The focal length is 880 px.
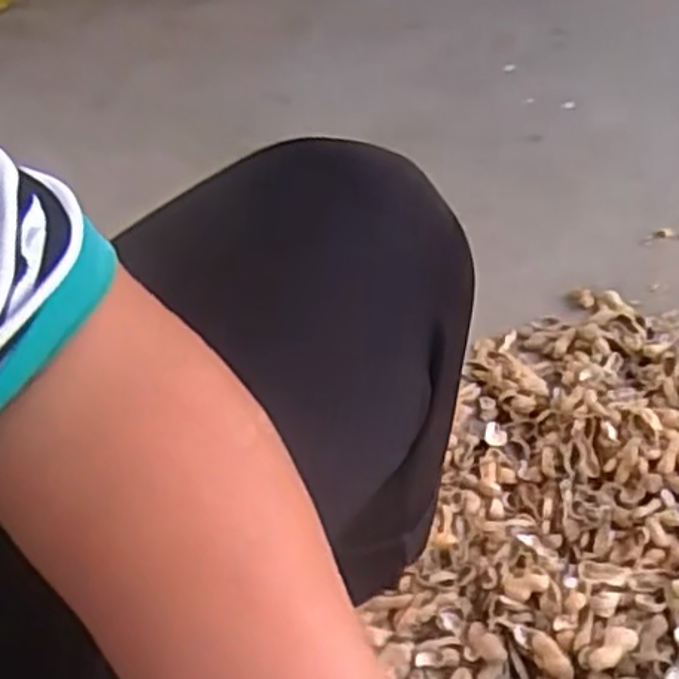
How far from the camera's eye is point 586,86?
1.151m

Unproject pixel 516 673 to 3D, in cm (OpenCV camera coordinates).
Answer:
(12.4, 22.9, 62.5)

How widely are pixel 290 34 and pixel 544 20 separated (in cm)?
40.6

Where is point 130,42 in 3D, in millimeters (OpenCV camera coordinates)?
(-343, -489, 1435)

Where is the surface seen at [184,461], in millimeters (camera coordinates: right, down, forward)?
(-43, 34, 257)

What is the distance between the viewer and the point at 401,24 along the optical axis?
4.349 ft

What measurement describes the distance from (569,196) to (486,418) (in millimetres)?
342

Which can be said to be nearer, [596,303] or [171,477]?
[171,477]

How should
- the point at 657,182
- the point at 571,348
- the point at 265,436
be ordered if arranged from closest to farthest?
the point at 265,436
the point at 571,348
the point at 657,182

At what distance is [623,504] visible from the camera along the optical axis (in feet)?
2.234

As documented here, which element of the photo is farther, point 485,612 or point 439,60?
point 439,60

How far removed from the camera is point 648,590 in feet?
2.064

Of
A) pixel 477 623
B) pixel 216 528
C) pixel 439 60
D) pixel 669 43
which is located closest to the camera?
pixel 216 528

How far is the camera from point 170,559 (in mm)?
242

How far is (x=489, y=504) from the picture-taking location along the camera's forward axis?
71.4cm

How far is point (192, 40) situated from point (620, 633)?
1.105 metres

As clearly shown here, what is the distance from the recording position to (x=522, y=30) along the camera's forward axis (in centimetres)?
132.2

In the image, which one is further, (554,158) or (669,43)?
(669,43)

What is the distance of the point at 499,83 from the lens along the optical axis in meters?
1.177

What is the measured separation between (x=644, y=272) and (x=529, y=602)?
399 mm

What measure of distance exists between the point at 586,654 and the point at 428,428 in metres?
0.324

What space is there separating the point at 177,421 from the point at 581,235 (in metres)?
0.769

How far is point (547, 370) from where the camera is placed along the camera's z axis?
0.813m
